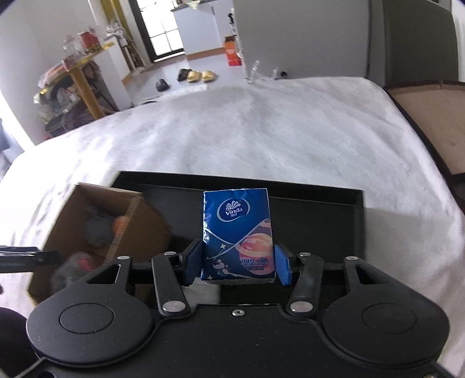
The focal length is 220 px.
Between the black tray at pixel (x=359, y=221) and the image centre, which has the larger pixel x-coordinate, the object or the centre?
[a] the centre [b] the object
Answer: [b]
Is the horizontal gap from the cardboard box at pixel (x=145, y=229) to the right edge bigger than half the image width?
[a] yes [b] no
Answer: [a]
